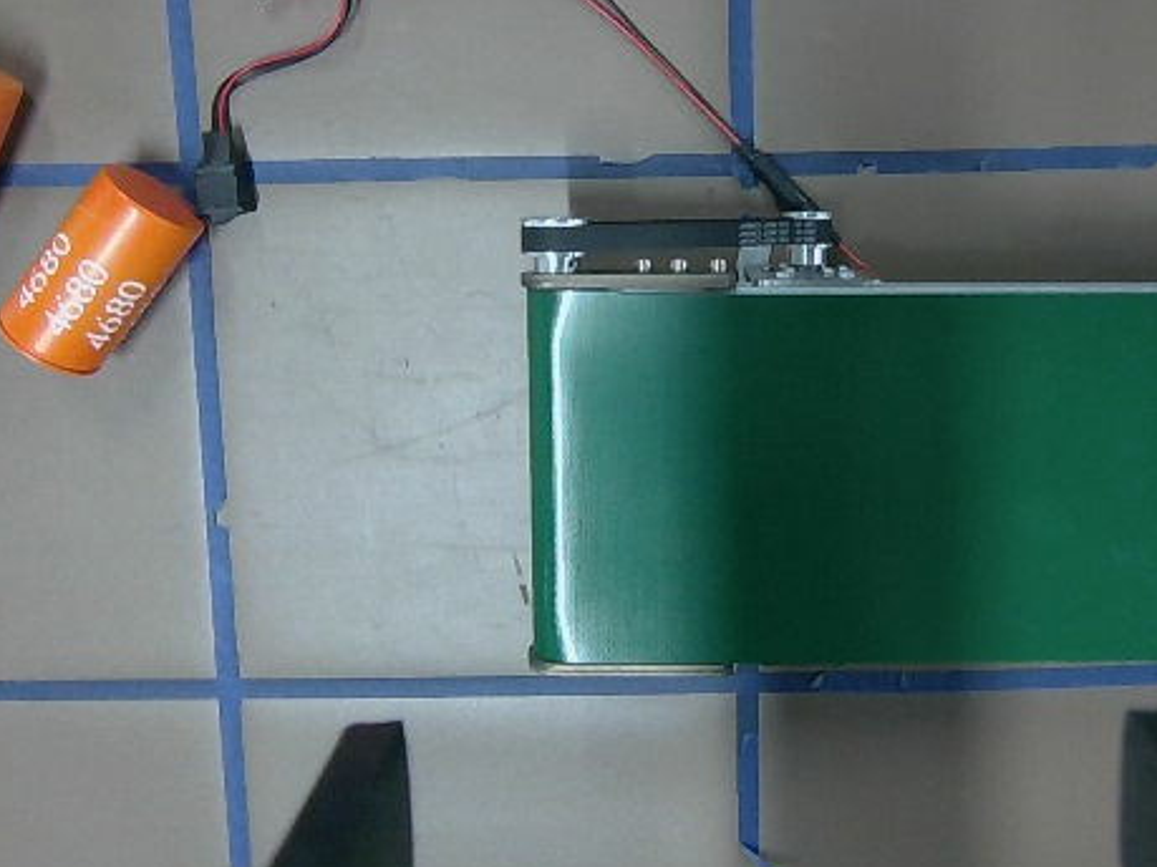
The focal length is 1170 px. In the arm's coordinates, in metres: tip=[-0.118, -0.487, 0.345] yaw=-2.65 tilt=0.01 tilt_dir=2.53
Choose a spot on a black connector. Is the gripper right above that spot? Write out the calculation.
Black connector: at (223, 177)
Going straight down, the gripper lands at: (698, 379)
Offset right in the picture ≈ -0.198 m
Offset up in the picture ≈ 0.081 m
Picture right, in the arm's axes = (cos(yaw), sin(yaw)) = (cos(-2.65), sin(-2.65)) = (-0.882, -0.472)
Picture up, in the arm's axes = (-sin(yaw), cos(yaw)) = (0.472, -0.882)
Move = offset right × picture right + offset up × picture up = -0.198 × (-0.882, -0.472) + 0.081 × (0.472, -0.882) = (0.213, 0.022) m
Target = tip + move = (-0.118, -0.487) + (0.213, 0.022) = (0.095, -0.465) m
Length of the move = √(0.213² + 0.022²) = 0.214 m
Lined up (within 0.02 m)? 0.214 ≥ 0.02, so no
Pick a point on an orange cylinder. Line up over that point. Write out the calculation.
Orange cylinder: at (129, 230)
Going straight down, the gripper lands at: (698, 379)
Offset right in the picture ≈ -0.227 m
Offset up in the picture ≈ 0.061 m
Picture right, in the arm's axes = (cos(yaw), sin(yaw)) = (cos(-2.65), sin(-2.65)) = (-0.882, -0.472)
Picture up, in the arm's axes = (-sin(yaw), cos(yaw)) = (0.472, -0.882)
Move = offset right × picture right + offset up × picture up = -0.227 × (-0.882, -0.472) + 0.061 × (0.472, -0.882) = (0.229, 0.053) m
Target = tip + move = (-0.118, -0.487) + (0.229, 0.053) = (0.111, -0.434) m
Length of the move = √(0.229² + 0.053²) = 0.235 m
Lined up before the move (within 0.02 m)? 0.235 ≥ 0.02, so no
